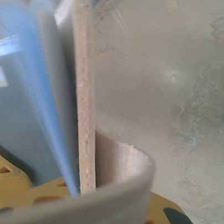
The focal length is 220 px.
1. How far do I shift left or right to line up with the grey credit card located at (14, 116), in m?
0.042 meters left
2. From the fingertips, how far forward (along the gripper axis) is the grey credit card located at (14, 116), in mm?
roughly 37 millimeters
